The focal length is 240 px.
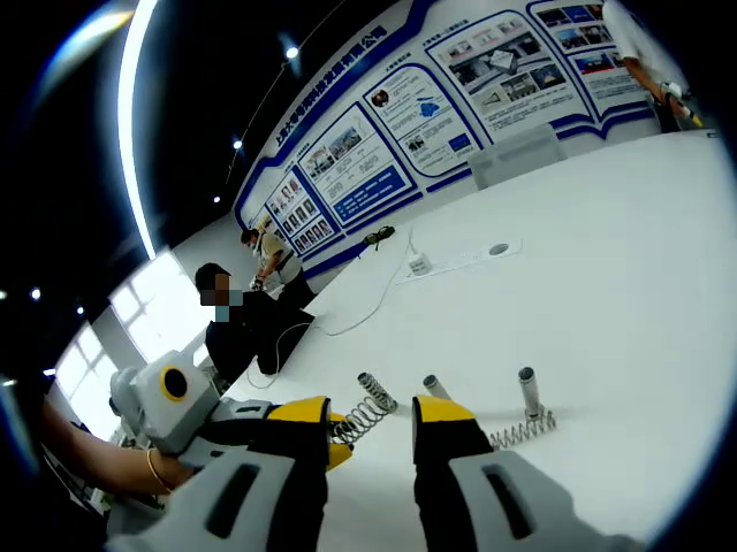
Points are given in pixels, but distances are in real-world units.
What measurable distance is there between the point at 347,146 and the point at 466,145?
48.74 inches

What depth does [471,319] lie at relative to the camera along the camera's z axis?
295mm

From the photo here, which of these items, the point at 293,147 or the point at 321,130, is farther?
the point at 293,147

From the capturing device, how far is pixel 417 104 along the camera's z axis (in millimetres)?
1642

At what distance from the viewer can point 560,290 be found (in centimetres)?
22.4

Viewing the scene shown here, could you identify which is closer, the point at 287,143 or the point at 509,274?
the point at 509,274

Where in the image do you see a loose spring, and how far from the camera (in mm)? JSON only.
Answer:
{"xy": [522, 431], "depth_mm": 134}

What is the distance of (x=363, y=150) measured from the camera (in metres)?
2.204

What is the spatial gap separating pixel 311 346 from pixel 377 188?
7.330 ft

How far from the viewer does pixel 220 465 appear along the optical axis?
0.139ft

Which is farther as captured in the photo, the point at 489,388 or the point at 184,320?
the point at 184,320

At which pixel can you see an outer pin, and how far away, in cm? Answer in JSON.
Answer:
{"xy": [526, 390], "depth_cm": 12.5}

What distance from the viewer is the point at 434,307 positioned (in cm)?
37.2

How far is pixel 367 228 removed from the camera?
9.348 feet

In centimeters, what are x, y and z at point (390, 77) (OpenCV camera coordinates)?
(16.1, -184.0, 156.1)

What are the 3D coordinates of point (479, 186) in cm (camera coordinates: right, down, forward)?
(47.2, -43.2, 93.6)

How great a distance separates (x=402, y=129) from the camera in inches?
73.84

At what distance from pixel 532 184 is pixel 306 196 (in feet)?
9.521

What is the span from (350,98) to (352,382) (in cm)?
251.1
